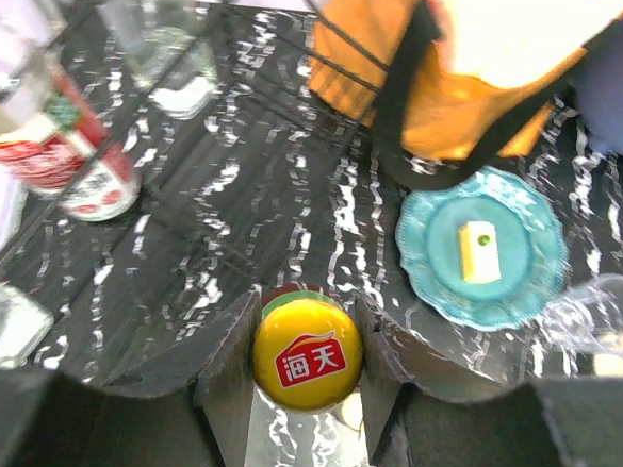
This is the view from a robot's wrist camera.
Can you tell how far the surface at (x=310, y=296) is from the camera? I need it in metres. -> 0.135
Can you tell how far the surface at (x=430, y=66) is from the camera? I need it in metres. -> 0.298
Can you tell how far the surface at (x=238, y=80) is from the camera? I need it in metres. -> 0.566
